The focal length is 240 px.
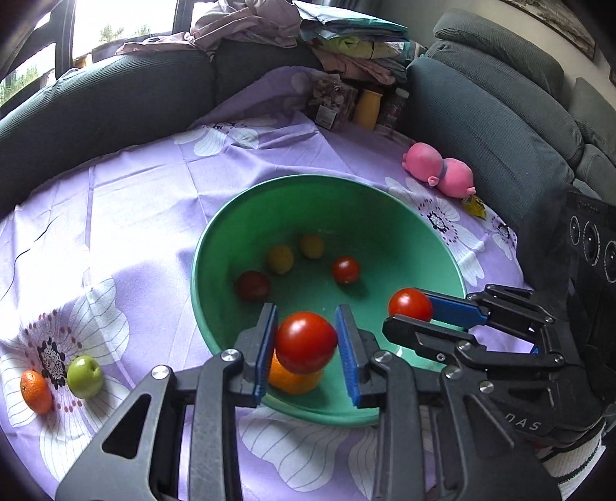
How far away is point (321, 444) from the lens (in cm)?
11.7

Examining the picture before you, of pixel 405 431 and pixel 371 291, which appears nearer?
pixel 405 431

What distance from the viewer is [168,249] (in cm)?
18.7

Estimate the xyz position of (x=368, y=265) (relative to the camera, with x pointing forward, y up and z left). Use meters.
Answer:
(0.244, -0.014, -0.063)

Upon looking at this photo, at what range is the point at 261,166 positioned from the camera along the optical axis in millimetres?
300

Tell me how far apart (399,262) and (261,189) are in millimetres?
150

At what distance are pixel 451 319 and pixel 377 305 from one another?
0.10 meters

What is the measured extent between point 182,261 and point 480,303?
233 millimetres

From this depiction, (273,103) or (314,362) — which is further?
(273,103)

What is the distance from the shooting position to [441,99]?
500 millimetres

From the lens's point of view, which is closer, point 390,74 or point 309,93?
point 309,93

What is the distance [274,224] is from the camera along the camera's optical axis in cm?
22.0

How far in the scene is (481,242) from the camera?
14.74 inches

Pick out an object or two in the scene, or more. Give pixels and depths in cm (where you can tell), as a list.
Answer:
- orange (295, 379): 13.5 cm
- tomato (306, 342): 9.7 cm
- purple flowered cloth (146, 200): 24.9 cm
- bowl (215, 246): 16.1 cm
- apple (85, 376)
- mandarin (35, 390)

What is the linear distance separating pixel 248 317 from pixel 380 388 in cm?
14.4

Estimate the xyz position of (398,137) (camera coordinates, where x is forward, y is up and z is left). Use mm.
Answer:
(581, 326, -254)

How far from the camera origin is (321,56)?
1.535ft

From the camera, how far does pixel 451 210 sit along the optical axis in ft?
1.40
